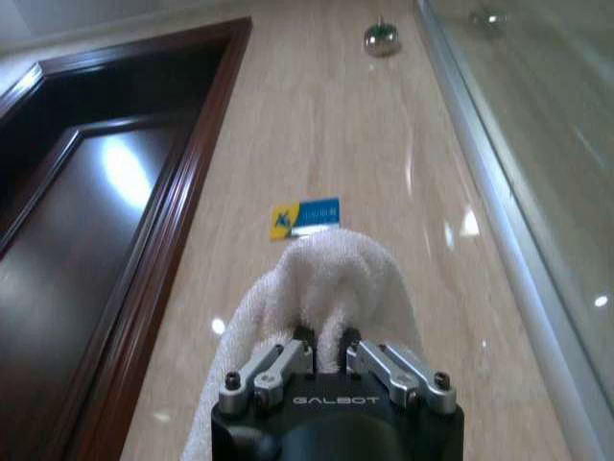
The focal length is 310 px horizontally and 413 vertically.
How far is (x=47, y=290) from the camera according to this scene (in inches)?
27.30

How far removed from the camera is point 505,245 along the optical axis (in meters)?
0.43

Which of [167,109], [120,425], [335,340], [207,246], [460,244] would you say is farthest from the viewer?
[167,109]

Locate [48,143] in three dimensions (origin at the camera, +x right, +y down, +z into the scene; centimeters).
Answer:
(-88.7, -23.1, 105.1)

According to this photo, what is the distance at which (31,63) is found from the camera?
1.22m

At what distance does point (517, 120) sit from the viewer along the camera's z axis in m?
0.51

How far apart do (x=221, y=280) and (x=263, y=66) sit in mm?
552

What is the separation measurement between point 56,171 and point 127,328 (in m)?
0.76

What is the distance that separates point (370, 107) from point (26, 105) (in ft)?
3.65

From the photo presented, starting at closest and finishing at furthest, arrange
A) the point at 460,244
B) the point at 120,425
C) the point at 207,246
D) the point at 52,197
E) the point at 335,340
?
1. the point at 335,340
2. the point at 120,425
3. the point at 460,244
4. the point at 207,246
5. the point at 52,197

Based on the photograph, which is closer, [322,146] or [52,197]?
[322,146]

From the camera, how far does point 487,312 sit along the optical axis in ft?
1.29

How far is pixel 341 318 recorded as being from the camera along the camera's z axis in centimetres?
20.0

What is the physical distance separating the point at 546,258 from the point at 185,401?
46.8cm

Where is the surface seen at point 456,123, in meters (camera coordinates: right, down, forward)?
(0.277, -0.158, 0.590)

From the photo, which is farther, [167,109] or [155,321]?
[167,109]

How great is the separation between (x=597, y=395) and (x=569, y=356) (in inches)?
1.26

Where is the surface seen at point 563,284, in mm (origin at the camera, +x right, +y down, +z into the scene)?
(289, 43, 353)

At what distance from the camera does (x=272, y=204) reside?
0.57m

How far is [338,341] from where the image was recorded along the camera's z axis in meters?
0.20

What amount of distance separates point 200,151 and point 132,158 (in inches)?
15.26

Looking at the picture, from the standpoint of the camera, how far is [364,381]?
5.70 inches

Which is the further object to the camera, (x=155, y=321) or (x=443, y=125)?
(x=443, y=125)
